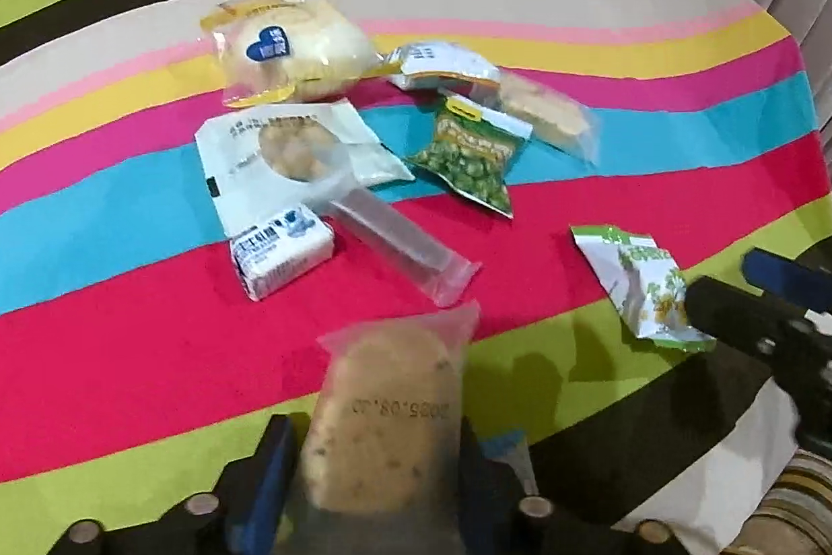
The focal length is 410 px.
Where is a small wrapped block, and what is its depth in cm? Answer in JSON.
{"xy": [282, 252], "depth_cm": 13.9}
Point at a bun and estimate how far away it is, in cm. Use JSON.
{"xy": [293, 50], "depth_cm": 16.1}
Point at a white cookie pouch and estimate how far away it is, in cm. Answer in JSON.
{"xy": [279, 157], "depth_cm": 15.4}
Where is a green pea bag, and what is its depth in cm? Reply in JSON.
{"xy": [468, 151], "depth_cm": 16.7}
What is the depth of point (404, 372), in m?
0.115
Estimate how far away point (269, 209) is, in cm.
14.7
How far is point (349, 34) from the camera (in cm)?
17.1
